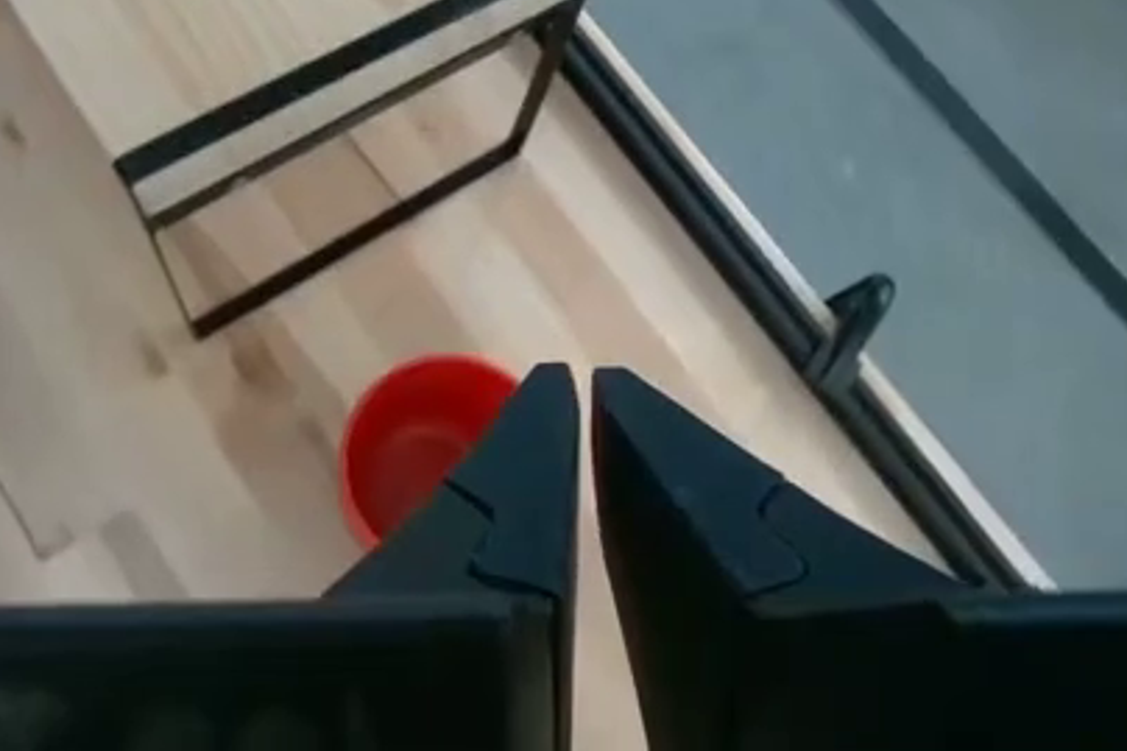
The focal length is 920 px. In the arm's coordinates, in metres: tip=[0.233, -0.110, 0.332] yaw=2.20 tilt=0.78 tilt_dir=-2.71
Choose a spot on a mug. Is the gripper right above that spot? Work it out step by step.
Mug: pixel (411, 445)
Going straight down, the gripper lands at: (403, 574)
Error right in the image ≈ -0.001 m
Error up in the image ≈ 0.054 m
Image right, in the arm's axes = (cos(yaw), sin(yaw)) = (cos(2.20), sin(2.20)) = (-0.589, 0.808)
Image up, in the arm's axes = (-sin(yaw), cos(yaw)) = (-0.808, -0.589)
Move = error right · image right + error up · image up = -0.001 · (-0.589, 0.808) + 0.054 · (-0.808, -0.589) = (-0.043, -0.033) m
Target = tip + move = (0.233, -0.110) + (-0.043, -0.033) = (0.190, -0.143) m
Length of the move = √((-0.043)² + (-0.033)²) = 0.054 m
Lined up (within 0.02 m)? 0.054 ≥ 0.02, so no
